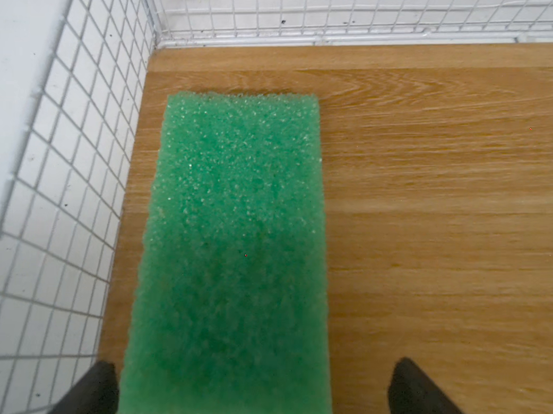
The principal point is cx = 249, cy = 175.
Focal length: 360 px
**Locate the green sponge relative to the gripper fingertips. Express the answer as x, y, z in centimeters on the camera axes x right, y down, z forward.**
[-0.6, 0.3, 2.2]

